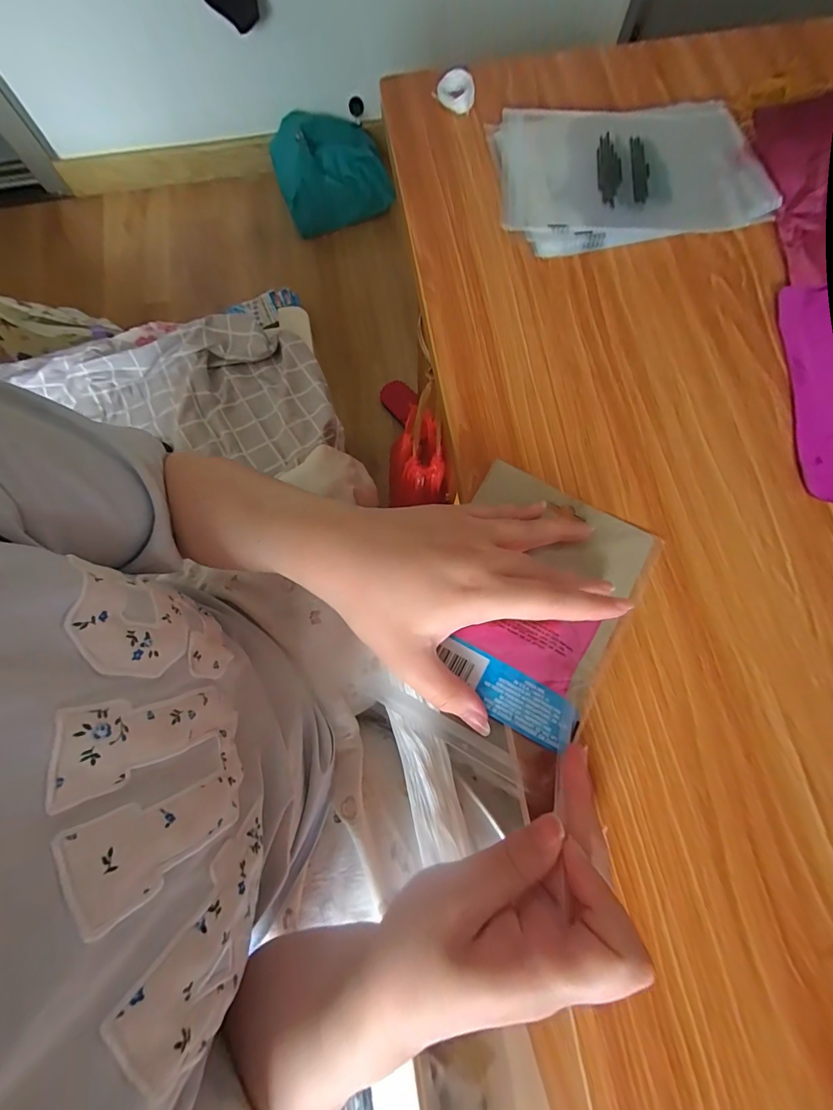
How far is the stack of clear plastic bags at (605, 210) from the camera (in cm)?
33.4
